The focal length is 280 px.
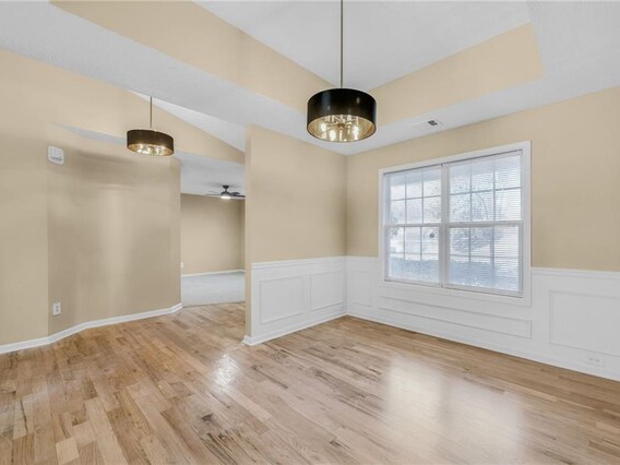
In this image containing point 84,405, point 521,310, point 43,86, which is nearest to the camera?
point 84,405

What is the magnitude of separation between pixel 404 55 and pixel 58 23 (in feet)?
8.95

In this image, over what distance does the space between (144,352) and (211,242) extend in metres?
6.51

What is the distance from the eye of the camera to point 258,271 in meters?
3.51

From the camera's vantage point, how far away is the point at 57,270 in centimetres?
368

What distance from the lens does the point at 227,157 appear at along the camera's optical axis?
199 inches

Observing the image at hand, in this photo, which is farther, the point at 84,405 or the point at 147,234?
the point at 147,234

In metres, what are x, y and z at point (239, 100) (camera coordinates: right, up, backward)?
(-0.70, 1.32, -2.87)

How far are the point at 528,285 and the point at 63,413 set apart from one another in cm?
419

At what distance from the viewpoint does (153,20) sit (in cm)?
210

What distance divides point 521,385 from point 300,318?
8.33ft

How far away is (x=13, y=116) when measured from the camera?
3279 millimetres

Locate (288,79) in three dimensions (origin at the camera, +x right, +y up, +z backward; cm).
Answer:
(-21, 160, -295)

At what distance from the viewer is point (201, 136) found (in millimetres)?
4798

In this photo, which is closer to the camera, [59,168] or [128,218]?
[59,168]

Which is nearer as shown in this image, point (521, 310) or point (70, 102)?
point (521, 310)

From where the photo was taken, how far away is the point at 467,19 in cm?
227

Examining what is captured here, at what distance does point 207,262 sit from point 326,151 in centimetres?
657

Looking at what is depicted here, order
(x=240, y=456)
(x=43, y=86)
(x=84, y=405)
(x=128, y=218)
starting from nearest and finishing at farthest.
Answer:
(x=240, y=456)
(x=84, y=405)
(x=43, y=86)
(x=128, y=218)

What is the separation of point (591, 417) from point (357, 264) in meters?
3.00

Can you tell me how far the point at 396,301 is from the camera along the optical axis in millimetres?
3958

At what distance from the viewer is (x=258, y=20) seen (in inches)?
96.6

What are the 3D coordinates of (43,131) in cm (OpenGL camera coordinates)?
(-312, 119, -347)
